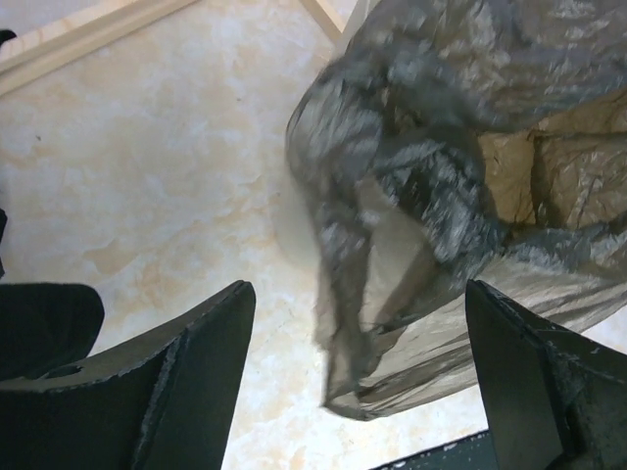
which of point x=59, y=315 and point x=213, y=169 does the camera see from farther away point x=213, y=169
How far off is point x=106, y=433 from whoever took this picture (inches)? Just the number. 2.7
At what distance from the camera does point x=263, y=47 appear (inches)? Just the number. 18.8
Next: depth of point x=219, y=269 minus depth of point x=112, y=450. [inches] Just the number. 13.8
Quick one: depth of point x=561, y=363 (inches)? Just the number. 2.9
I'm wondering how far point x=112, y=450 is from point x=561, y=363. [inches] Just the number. 3.1
